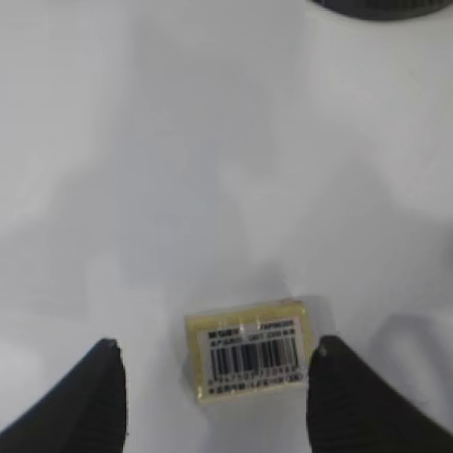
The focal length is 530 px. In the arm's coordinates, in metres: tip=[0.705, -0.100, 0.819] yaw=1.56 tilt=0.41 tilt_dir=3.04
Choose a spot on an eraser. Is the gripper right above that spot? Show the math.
Eraser: at (251, 349)
Spot straight below the gripper: (210, 336)
Error right in the image ~ 0.010 m
Error up in the image ~ -0.003 m
Image right, in the arm's axes = (cos(yaw), sin(yaw)) = (cos(1.56), sin(1.56)) = (0.011, 1.000)
Image up, in the arm's axes = (-sin(yaw), cos(yaw)) = (-1.000, 0.011)
Move = error right * image right + error up * image up = 0.010 * (0.011, 1.000) + (-0.003) * (-1.000, 0.011) = (0.003, 0.010) m
Target = tip + move = (0.705, -0.100) + (0.003, 0.010) = (0.708, -0.090) m
Length of the move = sqrt(0.003**2 + 0.010**2) = 0.010 m
Lined up (within 0.02 m)? 0.010 < 0.02, so yes
